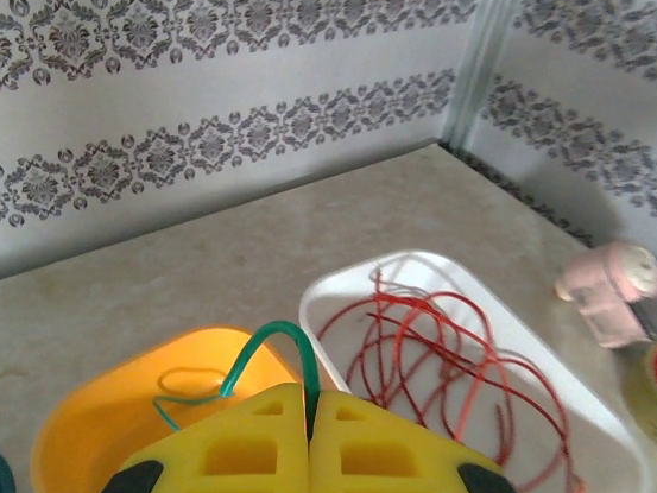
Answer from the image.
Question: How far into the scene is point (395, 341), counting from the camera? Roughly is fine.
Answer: 43 centimetres

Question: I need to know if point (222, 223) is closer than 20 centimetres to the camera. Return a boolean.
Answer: False

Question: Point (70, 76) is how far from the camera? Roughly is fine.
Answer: 39 centimetres

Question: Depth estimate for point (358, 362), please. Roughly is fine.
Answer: 41 centimetres

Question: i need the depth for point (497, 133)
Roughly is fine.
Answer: 70 centimetres

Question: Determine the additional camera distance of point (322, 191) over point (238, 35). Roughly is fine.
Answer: 14 centimetres

